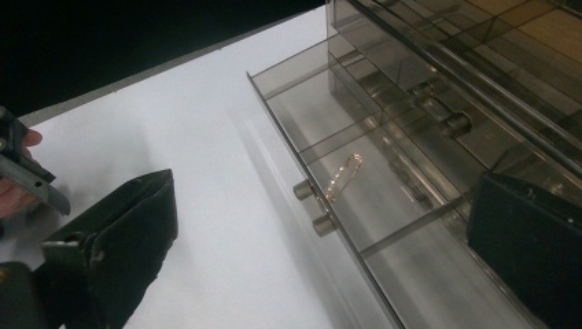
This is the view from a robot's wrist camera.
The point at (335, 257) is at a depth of twenty centimetres.
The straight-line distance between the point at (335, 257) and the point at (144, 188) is fifteen centimetres.
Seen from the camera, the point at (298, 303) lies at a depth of nineteen centimetres.
